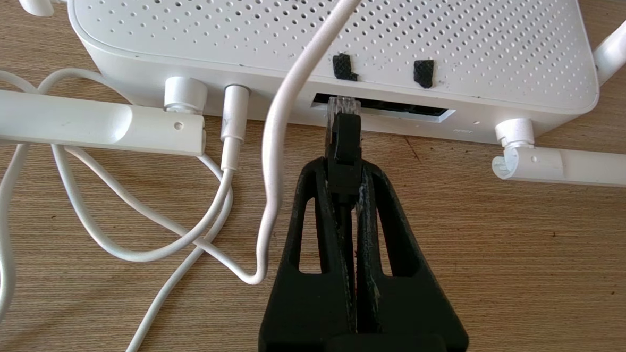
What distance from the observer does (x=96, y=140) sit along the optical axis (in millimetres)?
128

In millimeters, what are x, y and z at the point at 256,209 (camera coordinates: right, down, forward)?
(-27, 16, 164)

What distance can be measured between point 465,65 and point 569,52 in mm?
65

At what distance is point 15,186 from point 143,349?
0.288ft

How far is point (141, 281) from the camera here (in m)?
0.144

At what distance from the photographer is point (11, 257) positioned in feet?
0.399

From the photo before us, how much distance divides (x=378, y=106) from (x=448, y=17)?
0.055m

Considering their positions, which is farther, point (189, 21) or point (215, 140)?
point (215, 140)

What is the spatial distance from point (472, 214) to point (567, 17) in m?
0.117

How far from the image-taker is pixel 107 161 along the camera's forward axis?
0.154 m

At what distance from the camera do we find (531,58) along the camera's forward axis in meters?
0.173

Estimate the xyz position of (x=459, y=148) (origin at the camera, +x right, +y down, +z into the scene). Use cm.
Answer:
(8.5, -1.6, 20.1)

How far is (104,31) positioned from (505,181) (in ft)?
0.693

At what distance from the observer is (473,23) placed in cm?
17.2

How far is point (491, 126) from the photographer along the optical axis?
18.4 cm

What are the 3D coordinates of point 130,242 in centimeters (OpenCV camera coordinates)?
(-7.9, 2.8, 14.7)

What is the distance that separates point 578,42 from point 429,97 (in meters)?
0.099

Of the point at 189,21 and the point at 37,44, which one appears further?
the point at 37,44

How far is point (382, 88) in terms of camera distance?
0.152 m

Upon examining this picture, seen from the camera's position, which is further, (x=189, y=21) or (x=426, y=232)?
(x=426, y=232)

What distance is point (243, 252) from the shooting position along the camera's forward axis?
157 millimetres
